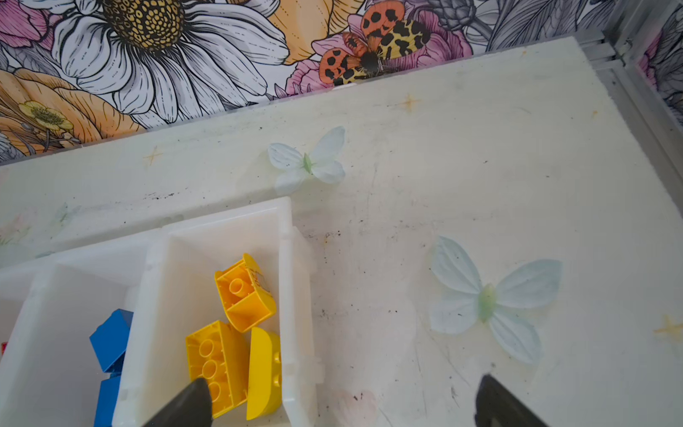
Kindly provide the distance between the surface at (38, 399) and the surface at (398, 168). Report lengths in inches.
Approx. 14.7 inches.
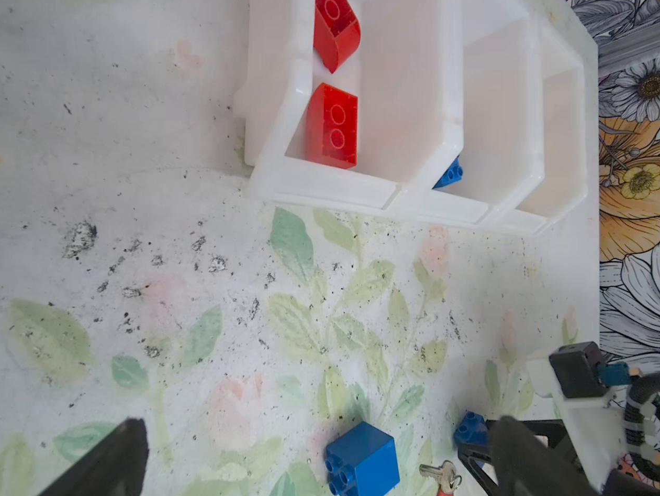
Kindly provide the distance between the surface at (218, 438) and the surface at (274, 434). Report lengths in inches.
Approx. 1.5 inches.
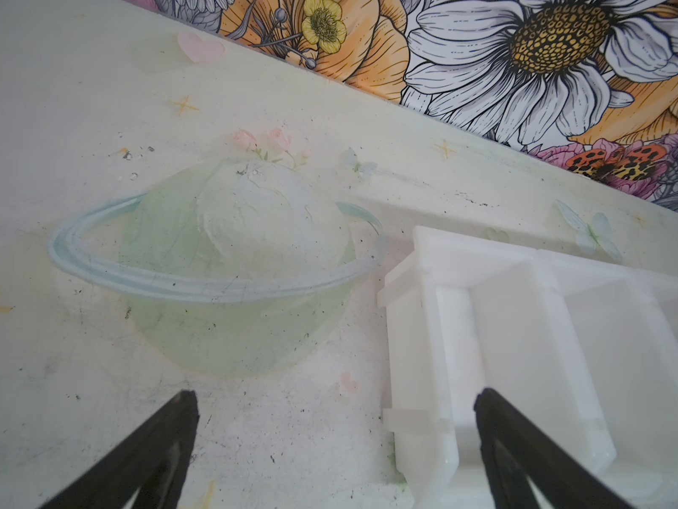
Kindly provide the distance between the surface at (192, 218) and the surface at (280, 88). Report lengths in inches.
Approx. 7.7 inches.
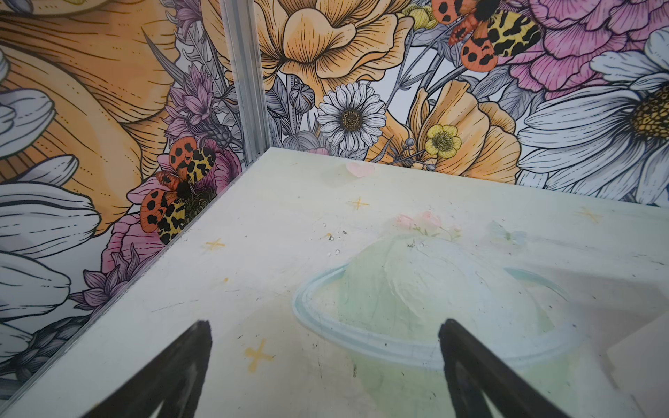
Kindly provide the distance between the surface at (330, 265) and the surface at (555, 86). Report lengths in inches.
Approx. 15.5 inches.
